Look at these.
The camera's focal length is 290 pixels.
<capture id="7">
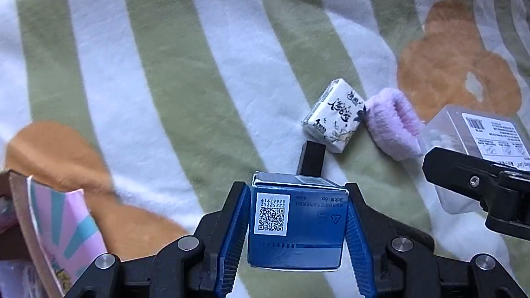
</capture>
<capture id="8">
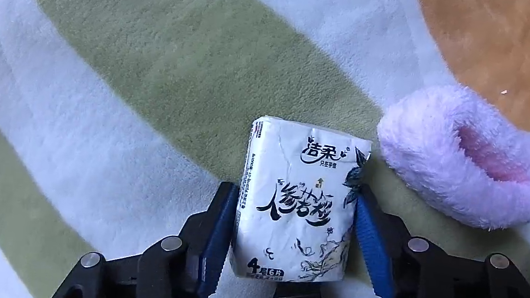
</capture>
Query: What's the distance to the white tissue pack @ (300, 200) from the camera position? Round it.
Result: about 0.10 m
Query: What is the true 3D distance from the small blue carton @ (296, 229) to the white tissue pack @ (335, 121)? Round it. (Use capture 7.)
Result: about 0.19 m
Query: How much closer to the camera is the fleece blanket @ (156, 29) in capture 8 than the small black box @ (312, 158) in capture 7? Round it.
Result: 0.17 m
